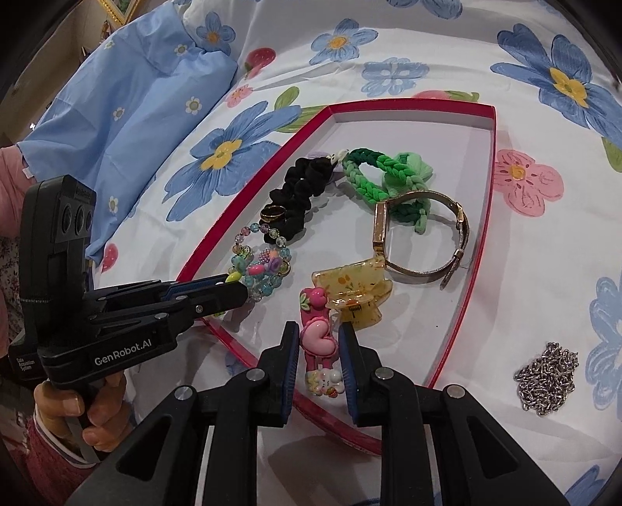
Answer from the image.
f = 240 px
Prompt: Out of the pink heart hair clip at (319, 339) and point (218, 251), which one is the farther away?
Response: Point (218, 251) is the farther one.

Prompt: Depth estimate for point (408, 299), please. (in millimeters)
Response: Its depth is about 130 mm.

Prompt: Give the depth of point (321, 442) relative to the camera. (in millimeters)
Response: About 100 mm.

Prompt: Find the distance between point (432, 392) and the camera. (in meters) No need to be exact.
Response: Depth: 0.07 m.

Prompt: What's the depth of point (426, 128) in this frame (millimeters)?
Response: Looks like 200 mm.

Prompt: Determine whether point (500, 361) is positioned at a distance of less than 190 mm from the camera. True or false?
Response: true

